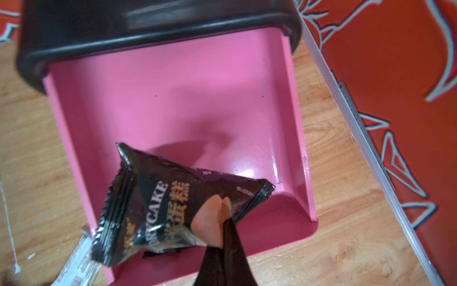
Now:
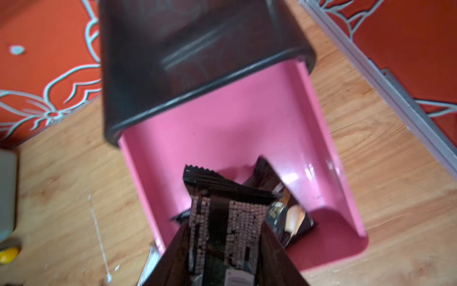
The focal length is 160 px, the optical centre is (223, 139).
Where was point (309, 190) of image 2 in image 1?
[271, 175]
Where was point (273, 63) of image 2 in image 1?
[257, 26]
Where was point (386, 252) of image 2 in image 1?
[321, 239]
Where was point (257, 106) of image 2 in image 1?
[232, 79]
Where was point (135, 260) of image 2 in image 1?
[60, 247]
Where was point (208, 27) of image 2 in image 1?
out of view
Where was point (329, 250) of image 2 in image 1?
[282, 233]
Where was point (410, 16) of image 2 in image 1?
[369, 38]
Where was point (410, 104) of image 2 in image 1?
[355, 116]
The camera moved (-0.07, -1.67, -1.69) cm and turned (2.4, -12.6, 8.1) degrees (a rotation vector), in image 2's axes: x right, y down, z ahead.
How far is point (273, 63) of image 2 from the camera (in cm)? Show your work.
Match in image 1: (257, 26)
Lens distortion: small, but non-square pixels can throw off triangulation
Depth by eye ≈ 11.7 cm
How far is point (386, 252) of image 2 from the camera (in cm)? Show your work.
Match in image 1: (321, 239)
Lens distortion: small, but non-square pixels can throw off triangulation
Depth by eye ≈ 21.1 cm
